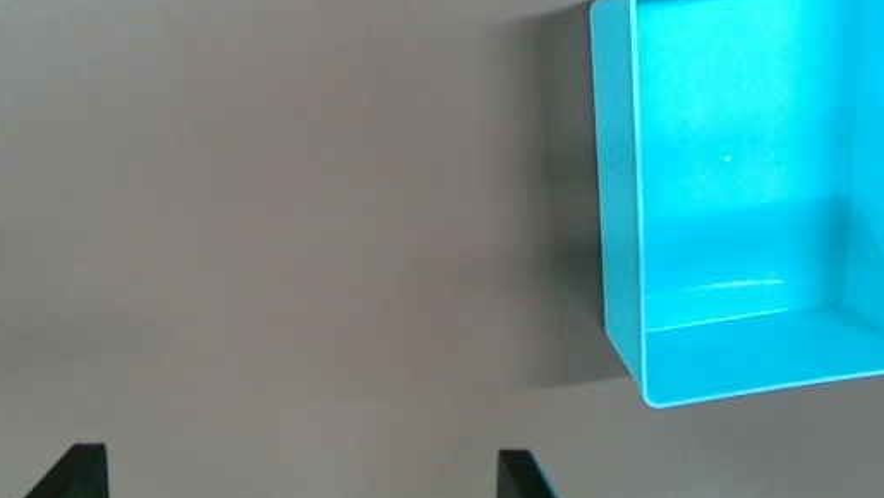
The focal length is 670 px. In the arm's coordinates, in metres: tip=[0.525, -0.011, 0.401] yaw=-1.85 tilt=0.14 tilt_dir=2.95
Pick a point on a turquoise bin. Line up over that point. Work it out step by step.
Turquoise bin: at (622, 236)
Going straight down, the gripper lands at: (328, 167)
Offset right in the image ≈ 0.236 m
Offset up in the image ≈ -0.051 m
Image right, in the arm's axes = (cos(yaw), sin(yaw)) = (cos(-1.85), sin(-1.85)) = (-0.276, -0.961)
Image up, in the arm's axes = (-sin(yaw), cos(yaw)) = (0.961, -0.276)
Move = offset right × image right + offset up × image up = 0.236 × (-0.276, -0.961) + (-0.051) × (0.961, -0.276) = (-0.114, -0.213) m
New position = tip + move = (0.525, -0.011) + (-0.114, -0.213) = (0.411, -0.224) m
Length of the move = √((-0.114)² + (-0.213)²) = 0.242 m
Lined up before the move (within 0.02 m)? 0.242 ≥ 0.02, so no
